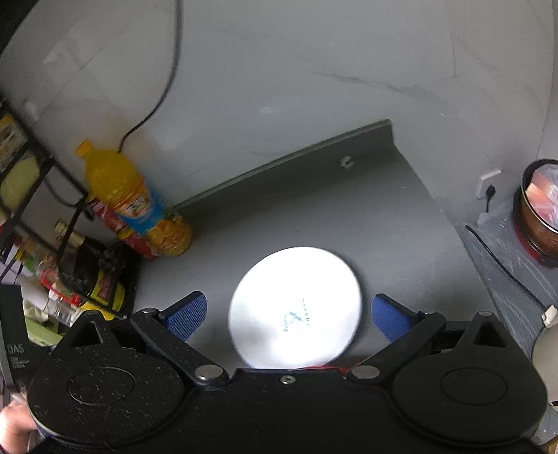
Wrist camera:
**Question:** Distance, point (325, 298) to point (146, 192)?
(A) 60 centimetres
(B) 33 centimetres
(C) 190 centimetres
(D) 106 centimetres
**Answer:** B

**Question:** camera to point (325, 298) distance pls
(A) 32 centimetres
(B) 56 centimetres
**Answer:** A

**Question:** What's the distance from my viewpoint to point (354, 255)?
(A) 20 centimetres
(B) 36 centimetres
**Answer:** B

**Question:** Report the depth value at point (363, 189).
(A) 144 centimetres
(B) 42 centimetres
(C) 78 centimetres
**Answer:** B

